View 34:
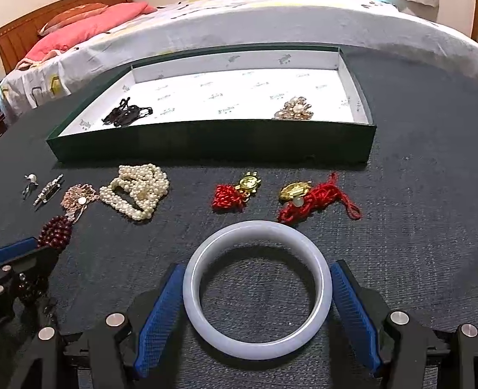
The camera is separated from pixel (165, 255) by 0.15 m.
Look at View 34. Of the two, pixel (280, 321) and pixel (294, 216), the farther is pixel (294, 216).
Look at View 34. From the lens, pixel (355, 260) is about 0.13 m away.
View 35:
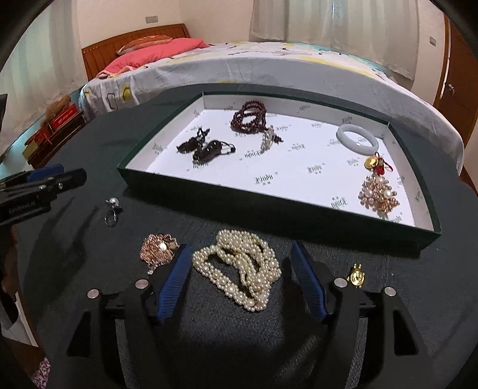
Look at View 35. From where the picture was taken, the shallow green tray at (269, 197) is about 0.12 m away.
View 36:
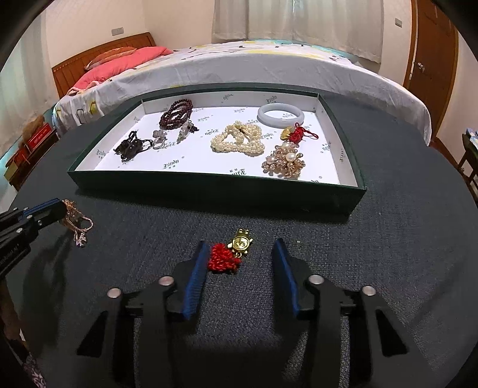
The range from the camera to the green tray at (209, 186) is 0.14 m.
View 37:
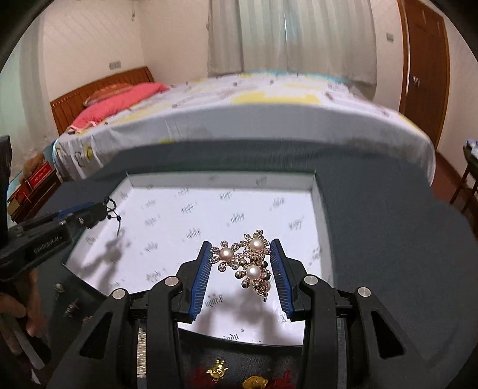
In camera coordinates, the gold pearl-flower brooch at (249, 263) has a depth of 0.12 m.
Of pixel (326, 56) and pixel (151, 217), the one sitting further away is pixel (326, 56).
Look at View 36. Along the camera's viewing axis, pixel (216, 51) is 0.63 m out.
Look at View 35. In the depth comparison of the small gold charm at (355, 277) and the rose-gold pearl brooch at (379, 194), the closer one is the small gold charm.
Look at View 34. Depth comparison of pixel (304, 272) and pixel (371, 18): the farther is pixel (371, 18).
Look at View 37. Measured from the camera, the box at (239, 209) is 0.24 m away.
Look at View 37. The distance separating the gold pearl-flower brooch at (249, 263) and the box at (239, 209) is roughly 0.13 m.
